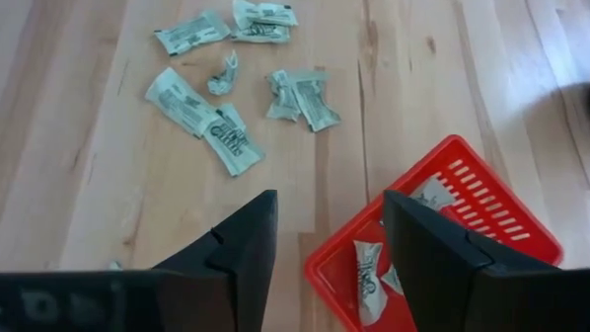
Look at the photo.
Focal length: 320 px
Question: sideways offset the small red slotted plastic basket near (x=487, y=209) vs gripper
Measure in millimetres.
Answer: Maybe 129 millimetres right.

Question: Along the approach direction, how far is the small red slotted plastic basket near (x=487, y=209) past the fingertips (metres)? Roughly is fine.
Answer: Roughly 0.12 metres ahead of the tips.

